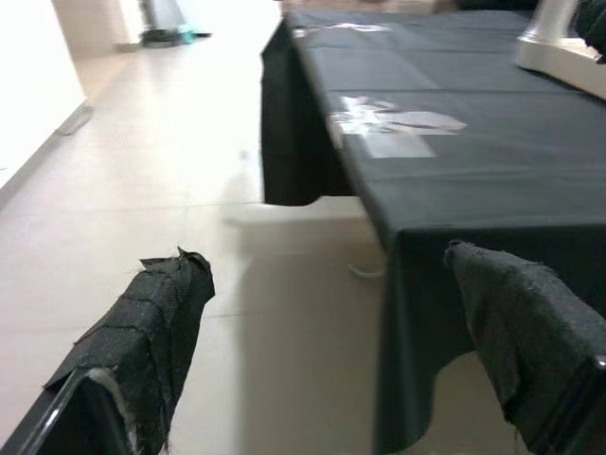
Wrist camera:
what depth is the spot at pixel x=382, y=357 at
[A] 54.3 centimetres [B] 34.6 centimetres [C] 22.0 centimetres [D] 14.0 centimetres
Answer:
C
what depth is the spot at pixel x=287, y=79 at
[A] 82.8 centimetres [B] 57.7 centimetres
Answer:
A
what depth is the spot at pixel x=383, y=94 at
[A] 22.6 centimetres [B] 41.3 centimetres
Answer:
B
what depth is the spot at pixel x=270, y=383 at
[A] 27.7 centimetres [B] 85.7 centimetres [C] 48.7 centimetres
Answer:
B
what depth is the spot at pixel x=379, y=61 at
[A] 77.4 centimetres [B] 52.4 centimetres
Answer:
B
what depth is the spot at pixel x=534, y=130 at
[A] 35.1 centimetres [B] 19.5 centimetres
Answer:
A
